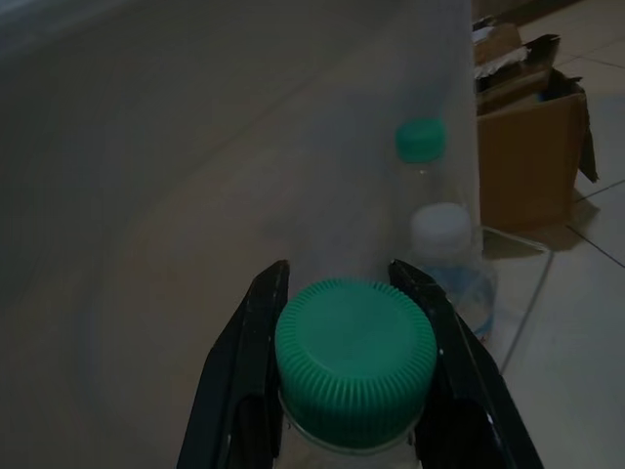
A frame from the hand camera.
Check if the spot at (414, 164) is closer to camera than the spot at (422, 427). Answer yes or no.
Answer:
no
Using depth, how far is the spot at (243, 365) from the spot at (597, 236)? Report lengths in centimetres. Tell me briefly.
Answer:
Best guess: 95.0 cm.
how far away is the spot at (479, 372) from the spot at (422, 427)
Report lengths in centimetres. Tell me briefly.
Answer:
approx 1.6 cm
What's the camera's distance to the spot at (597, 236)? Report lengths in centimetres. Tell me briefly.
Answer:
About 80.1 cm from the camera.
